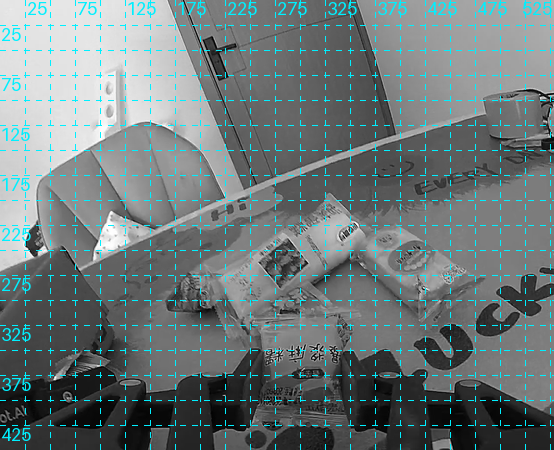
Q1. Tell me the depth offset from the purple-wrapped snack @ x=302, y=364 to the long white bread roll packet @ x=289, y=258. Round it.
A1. About 14 cm further away.

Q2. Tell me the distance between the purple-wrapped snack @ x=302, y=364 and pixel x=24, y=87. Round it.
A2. Around 216 cm, point to point.

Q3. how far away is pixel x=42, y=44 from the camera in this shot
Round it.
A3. It's roughly 152 cm from the lens.

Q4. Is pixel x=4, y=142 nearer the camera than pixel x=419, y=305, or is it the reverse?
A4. Pixel x=419, y=305 is nearer.

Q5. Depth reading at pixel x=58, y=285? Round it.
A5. About 25 cm from the camera.

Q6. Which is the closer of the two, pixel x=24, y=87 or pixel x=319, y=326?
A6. That would be pixel x=319, y=326.

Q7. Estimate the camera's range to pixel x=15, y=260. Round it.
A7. 194 cm or so.

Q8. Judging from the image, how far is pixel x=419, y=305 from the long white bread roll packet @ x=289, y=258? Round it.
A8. Approximately 10 cm.

